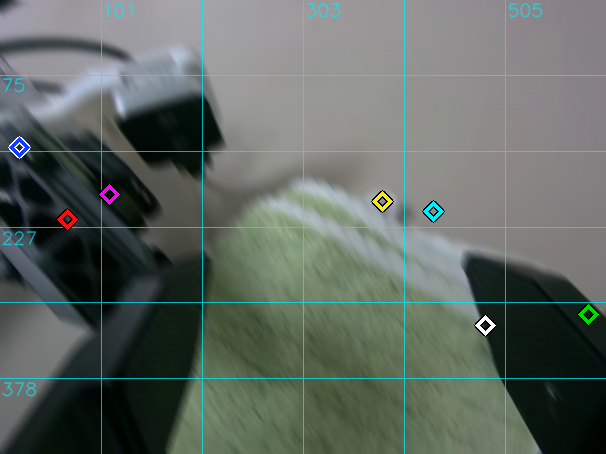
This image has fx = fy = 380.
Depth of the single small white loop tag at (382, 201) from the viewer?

0.196 m

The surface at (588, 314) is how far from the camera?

0.066 m

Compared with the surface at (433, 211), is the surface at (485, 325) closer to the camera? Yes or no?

Yes

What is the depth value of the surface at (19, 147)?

0.112 m

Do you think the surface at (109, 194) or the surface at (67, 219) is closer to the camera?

The surface at (67, 219)

